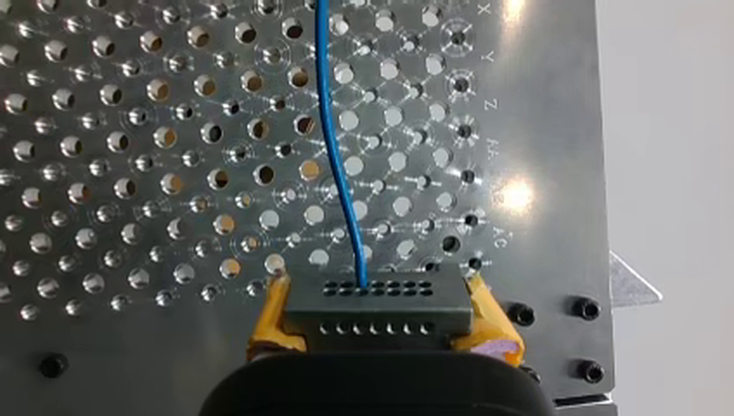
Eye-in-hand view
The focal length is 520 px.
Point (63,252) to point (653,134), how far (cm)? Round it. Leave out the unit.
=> 28
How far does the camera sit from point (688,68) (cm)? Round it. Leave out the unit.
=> 25
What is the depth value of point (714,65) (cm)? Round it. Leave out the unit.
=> 25
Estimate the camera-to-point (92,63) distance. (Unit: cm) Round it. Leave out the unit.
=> 22
